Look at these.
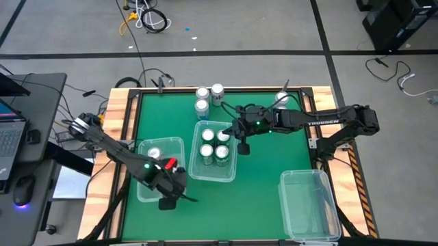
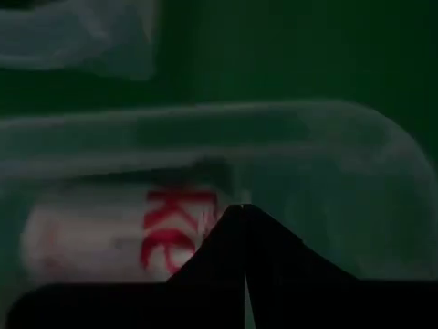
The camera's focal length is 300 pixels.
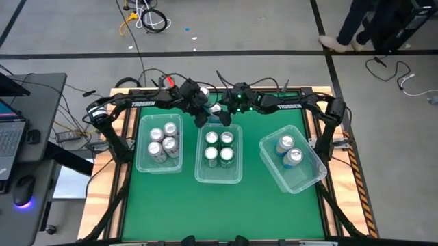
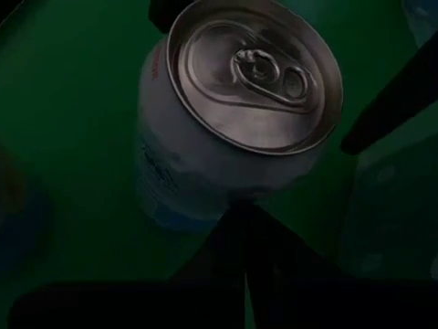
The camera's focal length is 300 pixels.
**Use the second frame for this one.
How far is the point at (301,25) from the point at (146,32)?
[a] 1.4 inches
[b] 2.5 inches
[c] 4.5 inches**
c

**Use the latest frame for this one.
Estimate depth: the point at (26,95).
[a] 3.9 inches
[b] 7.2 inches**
b

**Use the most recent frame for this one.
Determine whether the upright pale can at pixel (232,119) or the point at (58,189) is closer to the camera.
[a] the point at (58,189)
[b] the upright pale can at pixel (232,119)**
b

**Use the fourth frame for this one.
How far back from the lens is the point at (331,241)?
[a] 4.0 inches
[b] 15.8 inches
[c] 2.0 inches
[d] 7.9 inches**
d

